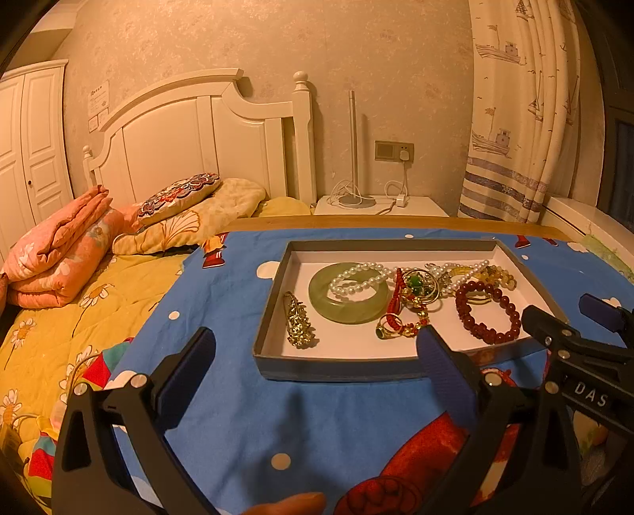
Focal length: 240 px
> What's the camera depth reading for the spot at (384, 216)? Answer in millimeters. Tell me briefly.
Approximately 433 mm.
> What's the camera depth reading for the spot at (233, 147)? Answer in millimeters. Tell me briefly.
Approximately 966 mm.
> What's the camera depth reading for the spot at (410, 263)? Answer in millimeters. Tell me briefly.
Approximately 291 mm.
